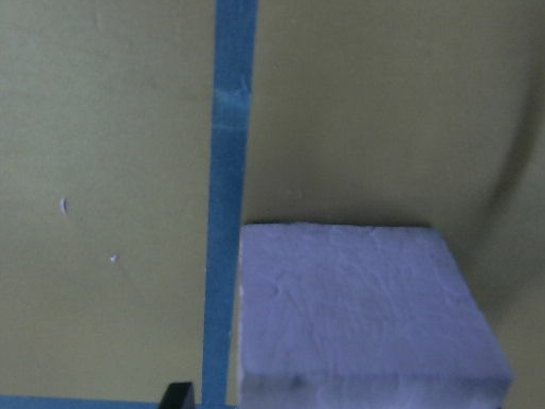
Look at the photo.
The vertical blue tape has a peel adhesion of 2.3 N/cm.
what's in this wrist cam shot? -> A pale purplish block-like object sits on a brownish surface next to a strip of blue tape, with another blue strip along the bottom edge.
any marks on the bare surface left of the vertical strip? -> two small pale specks
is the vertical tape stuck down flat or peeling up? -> It looks stuck down flat.
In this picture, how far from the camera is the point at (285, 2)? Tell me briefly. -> The point at (285, 2) is at a depth of 121 mm.
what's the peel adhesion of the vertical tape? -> Its peel adhesion is 2.3 N/cm.
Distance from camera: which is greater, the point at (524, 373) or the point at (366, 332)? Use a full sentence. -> Comparing the point at (524, 373) with the point at (366, 332), the object at greater depth is the point at (524, 373).
